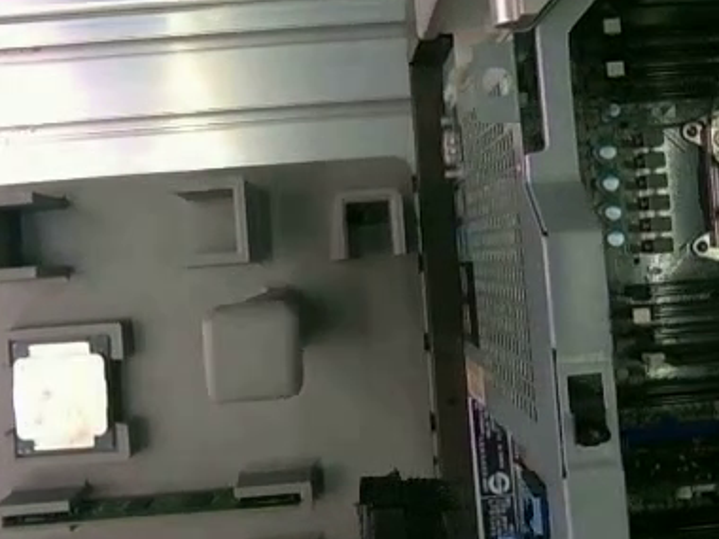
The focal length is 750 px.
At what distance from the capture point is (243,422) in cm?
37.0

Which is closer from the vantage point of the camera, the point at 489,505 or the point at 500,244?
the point at 500,244

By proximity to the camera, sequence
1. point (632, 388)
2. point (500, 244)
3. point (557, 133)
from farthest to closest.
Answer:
point (632, 388) > point (500, 244) > point (557, 133)

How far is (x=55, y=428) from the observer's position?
0.353 metres

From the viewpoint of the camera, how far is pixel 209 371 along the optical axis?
23.1 centimetres

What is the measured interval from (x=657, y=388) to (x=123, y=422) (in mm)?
257

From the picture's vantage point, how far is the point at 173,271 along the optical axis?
366 millimetres

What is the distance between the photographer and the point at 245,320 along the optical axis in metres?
0.230

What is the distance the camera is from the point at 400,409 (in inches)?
14.65

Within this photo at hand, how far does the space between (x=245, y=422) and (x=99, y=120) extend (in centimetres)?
16.7

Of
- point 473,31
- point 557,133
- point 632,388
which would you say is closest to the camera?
point 557,133

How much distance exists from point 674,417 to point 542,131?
202 millimetres

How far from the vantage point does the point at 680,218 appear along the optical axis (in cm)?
36.0

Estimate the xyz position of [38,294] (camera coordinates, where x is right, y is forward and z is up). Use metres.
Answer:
(-0.156, 0.365, -0.012)

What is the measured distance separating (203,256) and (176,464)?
110 mm

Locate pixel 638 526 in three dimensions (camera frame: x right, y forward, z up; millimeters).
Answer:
(133, 362, -122)

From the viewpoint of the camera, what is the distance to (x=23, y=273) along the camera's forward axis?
328 millimetres

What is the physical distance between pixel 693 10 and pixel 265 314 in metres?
0.269

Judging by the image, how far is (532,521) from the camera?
0.238 meters

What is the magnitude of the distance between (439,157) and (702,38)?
14.2 centimetres

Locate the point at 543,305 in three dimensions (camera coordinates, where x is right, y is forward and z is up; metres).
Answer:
(0.052, 0.213, -0.010)

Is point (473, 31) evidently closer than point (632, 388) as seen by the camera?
Yes
